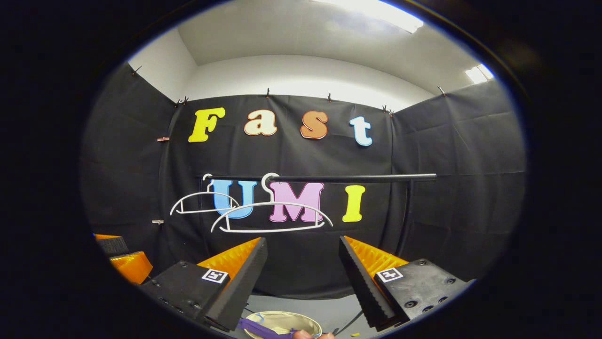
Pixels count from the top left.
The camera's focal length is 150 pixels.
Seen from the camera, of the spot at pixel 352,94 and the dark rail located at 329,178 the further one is the spot at pixel 352,94.
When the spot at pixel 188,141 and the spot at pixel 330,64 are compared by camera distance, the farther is the spot at pixel 330,64.
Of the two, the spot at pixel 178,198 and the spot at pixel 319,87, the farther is the spot at pixel 319,87.
